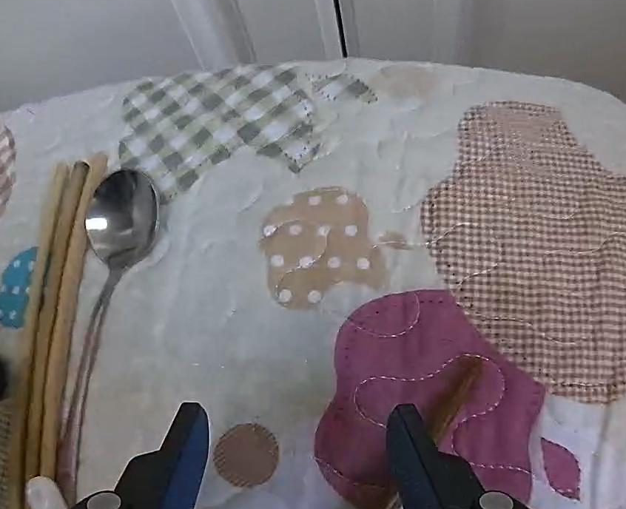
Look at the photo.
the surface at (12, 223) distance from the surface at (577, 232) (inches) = 10.5
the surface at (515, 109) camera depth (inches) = 7.3
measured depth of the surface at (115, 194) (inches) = 6.8
